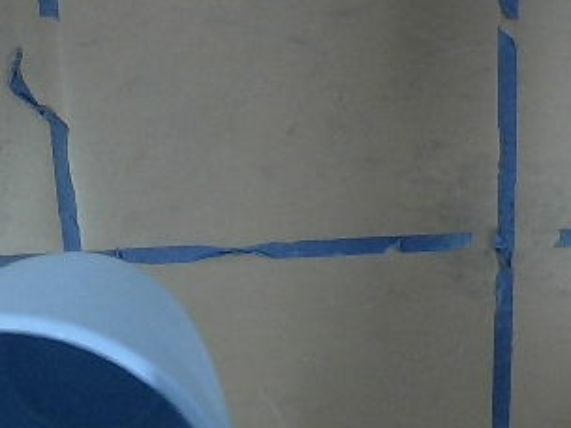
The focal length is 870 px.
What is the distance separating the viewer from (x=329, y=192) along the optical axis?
0.475 m

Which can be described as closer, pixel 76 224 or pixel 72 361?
pixel 72 361

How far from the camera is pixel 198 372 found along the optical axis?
16.2 centimetres

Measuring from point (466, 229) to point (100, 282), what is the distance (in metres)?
0.338

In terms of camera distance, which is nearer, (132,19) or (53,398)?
(53,398)

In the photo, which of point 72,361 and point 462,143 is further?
point 462,143

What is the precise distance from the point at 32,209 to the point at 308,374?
0.595 feet

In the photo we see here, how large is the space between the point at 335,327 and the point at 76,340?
0.375m

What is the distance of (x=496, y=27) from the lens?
1.508ft

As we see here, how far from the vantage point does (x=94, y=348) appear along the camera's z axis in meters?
0.128

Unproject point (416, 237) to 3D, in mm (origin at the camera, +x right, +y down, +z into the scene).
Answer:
(70, 13, 486)

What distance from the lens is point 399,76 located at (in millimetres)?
462

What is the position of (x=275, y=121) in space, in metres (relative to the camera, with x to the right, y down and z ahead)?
(-0.006, -0.050, 0.463)

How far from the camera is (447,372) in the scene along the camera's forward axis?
50.7 cm

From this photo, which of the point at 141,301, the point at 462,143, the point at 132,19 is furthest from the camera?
the point at 462,143

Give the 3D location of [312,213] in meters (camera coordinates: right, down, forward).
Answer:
(0.014, -0.001, 0.478)

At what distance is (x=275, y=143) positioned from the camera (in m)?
0.467

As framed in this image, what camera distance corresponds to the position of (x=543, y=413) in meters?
0.518

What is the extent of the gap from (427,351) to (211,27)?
0.712 ft

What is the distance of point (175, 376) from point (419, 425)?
0.401 m

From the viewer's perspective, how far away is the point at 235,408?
503 mm

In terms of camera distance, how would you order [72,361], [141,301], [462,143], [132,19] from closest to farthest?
[141,301] < [72,361] < [132,19] < [462,143]

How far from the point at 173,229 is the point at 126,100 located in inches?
2.98
